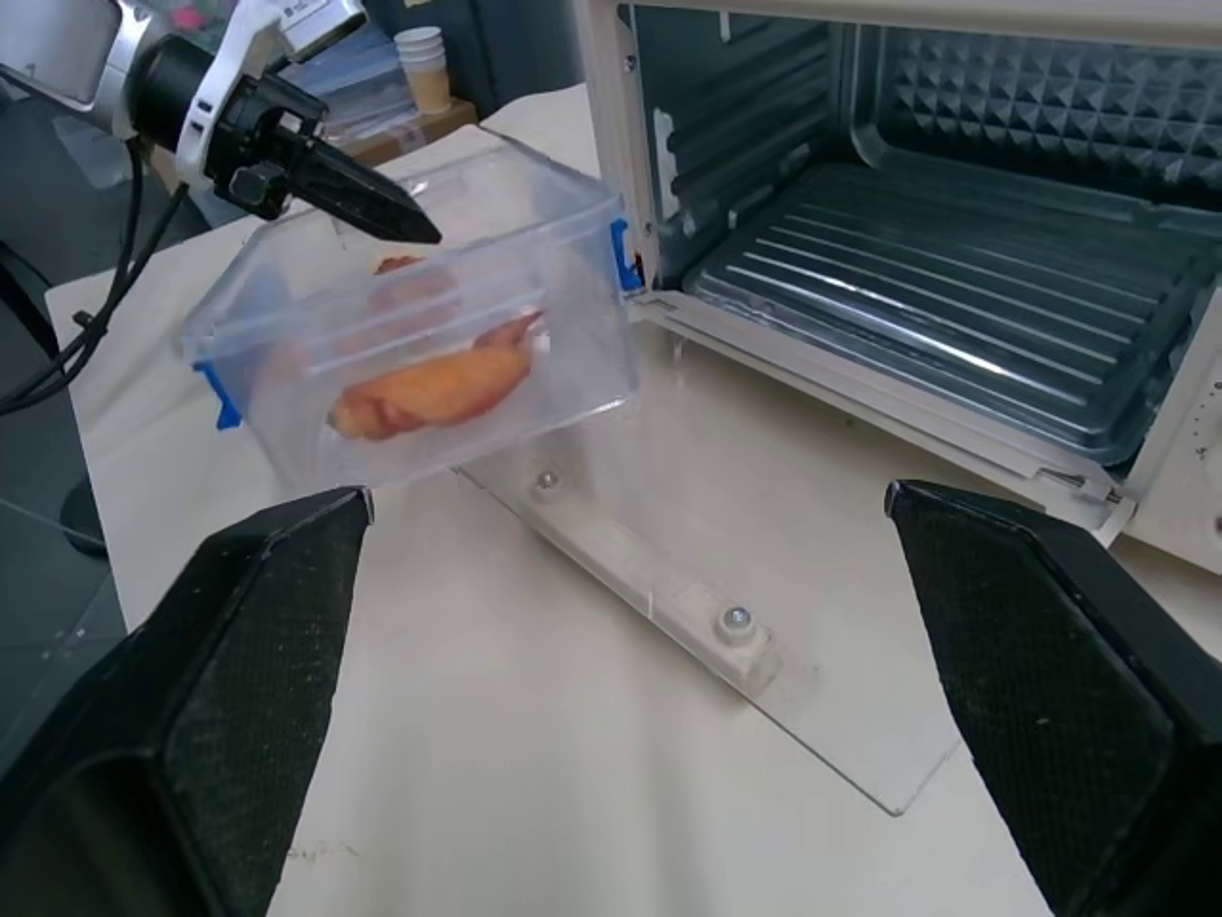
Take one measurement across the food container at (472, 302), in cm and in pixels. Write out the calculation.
Physical size ≈ 15.5 cm
Edge pixels: (220, 396), (616, 250)
Apparent size = √((616 - 220)² + (396 - 250)²) = 422 px
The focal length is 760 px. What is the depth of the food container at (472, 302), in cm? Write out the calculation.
Depth = focal length × physical size / apparent size = 760 × 15.5 / 422 = 27.9 cm
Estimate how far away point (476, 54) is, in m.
0.982
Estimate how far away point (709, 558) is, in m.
0.309
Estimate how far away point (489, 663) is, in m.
0.292
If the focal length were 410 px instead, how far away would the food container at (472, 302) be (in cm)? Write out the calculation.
Depth = focal length × physical size / apparent size = 410 × 15.5 / 422 = 15.1 cm
